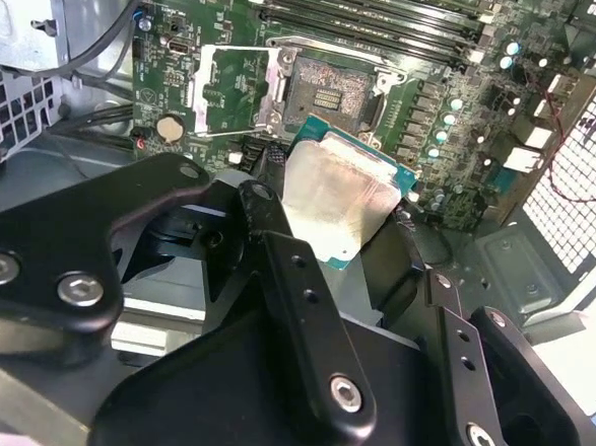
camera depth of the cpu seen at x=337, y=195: 5.4 inches
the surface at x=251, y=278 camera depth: 3.5 inches
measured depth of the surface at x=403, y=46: 10.8 inches
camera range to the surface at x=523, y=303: 9.9 inches
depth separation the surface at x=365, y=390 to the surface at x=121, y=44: 9.0 inches
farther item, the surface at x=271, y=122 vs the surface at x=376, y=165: the surface at x=271, y=122
